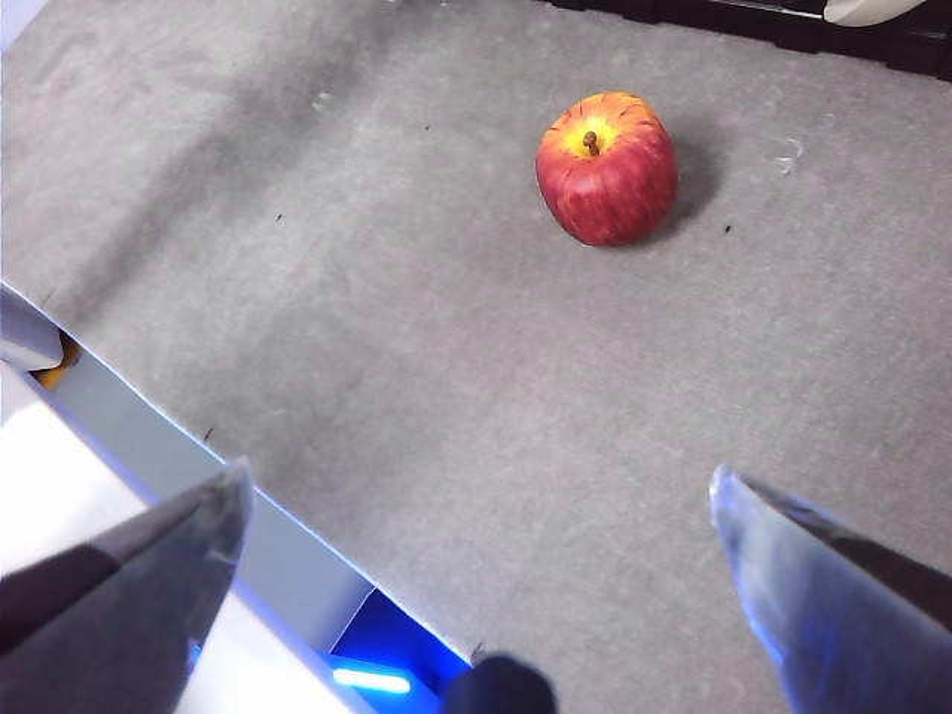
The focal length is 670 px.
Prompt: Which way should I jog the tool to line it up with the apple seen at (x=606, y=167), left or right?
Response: Right.

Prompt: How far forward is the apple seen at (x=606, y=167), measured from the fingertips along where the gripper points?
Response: 21.4 cm.

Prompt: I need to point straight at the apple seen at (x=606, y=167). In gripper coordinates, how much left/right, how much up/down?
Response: 5.7 cm right; 4.0 cm up.

